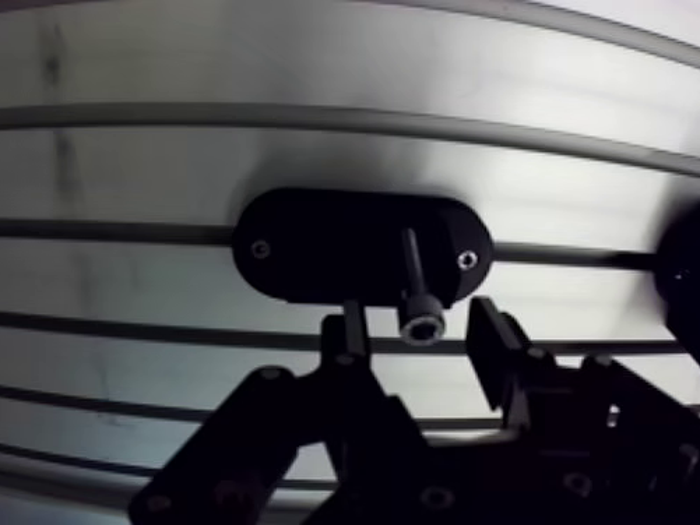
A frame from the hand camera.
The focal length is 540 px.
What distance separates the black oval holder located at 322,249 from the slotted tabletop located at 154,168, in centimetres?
Measured point to point, the black oval holder located at 322,249 and the slotted tabletop located at 154,168 are 7 centimetres apart.

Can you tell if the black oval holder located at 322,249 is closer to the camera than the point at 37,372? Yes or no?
yes

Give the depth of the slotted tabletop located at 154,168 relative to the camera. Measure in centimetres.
The distance between the lens and the slotted tabletop located at 154,168 is 20 centimetres.

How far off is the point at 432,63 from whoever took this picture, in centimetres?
The depth of the point at 432,63 is 19 centimetres.

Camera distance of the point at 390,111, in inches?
The estimated depth of the point at 390,111 from the camera is 8 inches.

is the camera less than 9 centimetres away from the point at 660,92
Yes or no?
no

